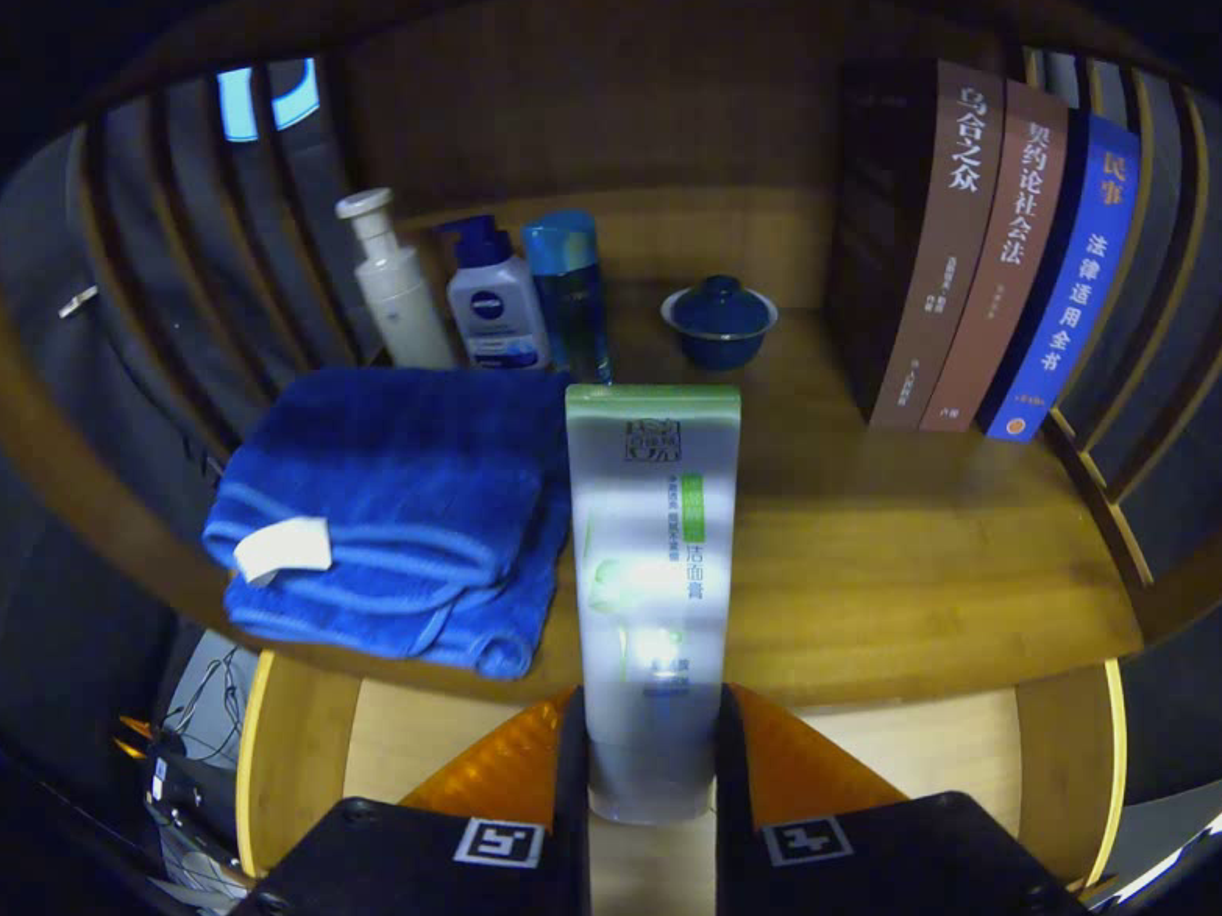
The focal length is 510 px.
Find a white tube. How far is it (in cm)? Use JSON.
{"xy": [654, 436], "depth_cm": 10.0}
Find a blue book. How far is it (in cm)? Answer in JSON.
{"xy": [1051, 331], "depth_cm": 21.3}
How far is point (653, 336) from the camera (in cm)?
38.2
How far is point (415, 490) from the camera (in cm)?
20.7
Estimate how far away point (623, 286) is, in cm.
39.9
